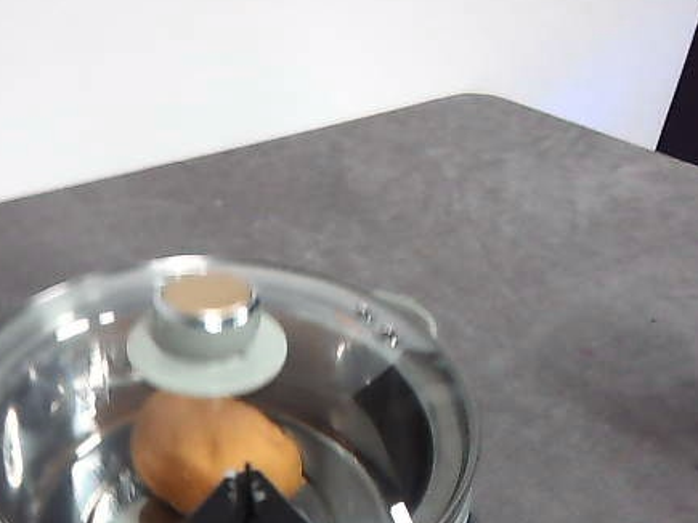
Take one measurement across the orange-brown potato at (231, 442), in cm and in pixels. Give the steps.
True size: about 8.1 cm
Endpoints: (134, 458), (286, 434)
Apparent size = sqrt((286 - 134)^2 + (458 - 434)^2) = 154 px
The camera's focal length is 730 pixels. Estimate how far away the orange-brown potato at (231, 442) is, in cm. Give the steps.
Distance from the camera = focal length * true size / apparent size = 730 * 8.1 / 154 = 38.4 cm
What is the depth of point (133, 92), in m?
0.811
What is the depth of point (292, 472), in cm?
38.9
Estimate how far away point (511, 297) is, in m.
0.655
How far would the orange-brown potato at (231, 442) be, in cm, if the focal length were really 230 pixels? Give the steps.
Distance from the camera = focal length * true size / apparent size = 230 * 8.1 / 154 = 12.1 cm
